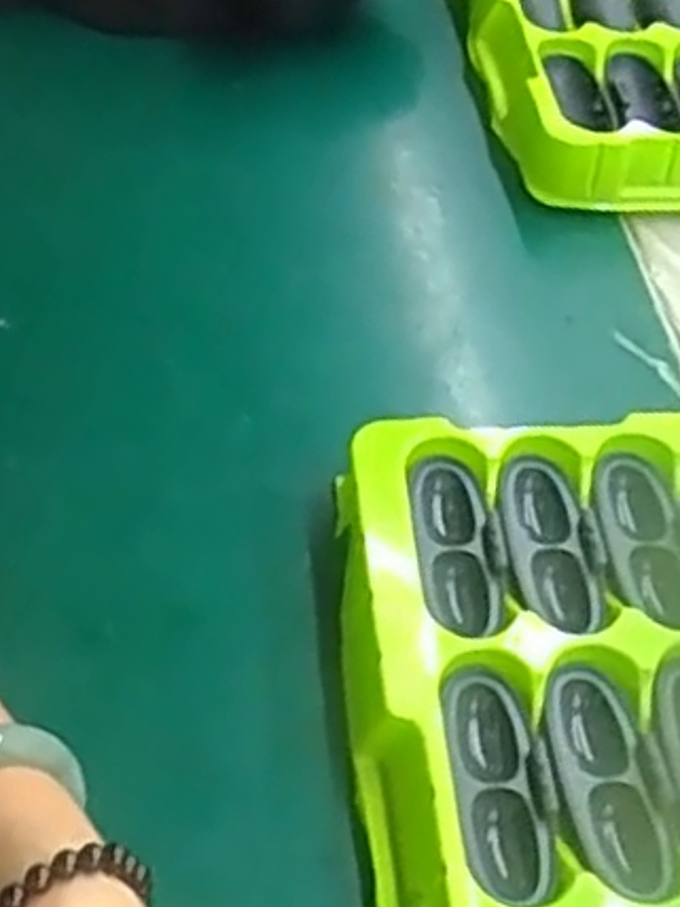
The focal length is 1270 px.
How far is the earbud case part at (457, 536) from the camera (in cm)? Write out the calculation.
Endpoints: (434, 456), (473, 638)
Real span ≈ 5.8 cm
Apparent span = √((473 − 434)² + (638 − 456)²) = 186 px
Distance from the camera = focal length × real span / apparent span = 1270 × 5.8 / 186 = 39.6 cm
